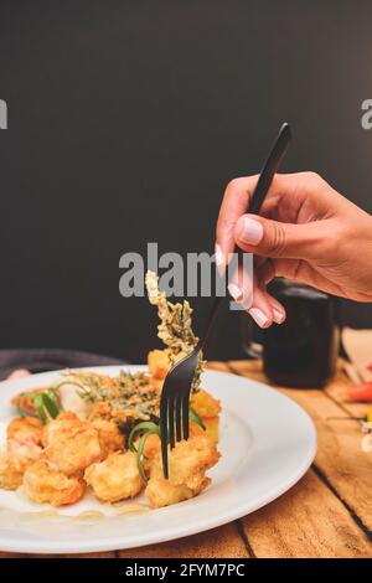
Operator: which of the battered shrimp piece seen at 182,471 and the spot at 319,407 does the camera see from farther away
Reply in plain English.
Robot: Checking the battered shrimp piece seen at 182,471 against the spot at 319,407, the farther from the camera turns out to be the spot at 319,407.
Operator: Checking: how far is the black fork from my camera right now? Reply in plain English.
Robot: The black fork is at a depth of 24.0 inches.
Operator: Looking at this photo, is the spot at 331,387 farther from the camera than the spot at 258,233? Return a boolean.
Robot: true
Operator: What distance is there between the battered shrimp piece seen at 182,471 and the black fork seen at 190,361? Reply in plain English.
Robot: The distance of the battered shrimp piece seen at 182,471 from the black fork seen at 190,361 is about 2.6 inches.
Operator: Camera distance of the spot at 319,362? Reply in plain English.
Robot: Seen from the camera, the spot at 319,362 lies at a depth of 32.0 inches.
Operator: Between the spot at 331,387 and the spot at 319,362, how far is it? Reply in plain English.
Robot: The direct distance between the spot at 319,362 and the spot at 331,387 works out to 1.0 inches.
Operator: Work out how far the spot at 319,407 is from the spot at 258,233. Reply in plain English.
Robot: The estimated distance from the spot at 258,233 to the spot at 319,407 is 8.6 inches.
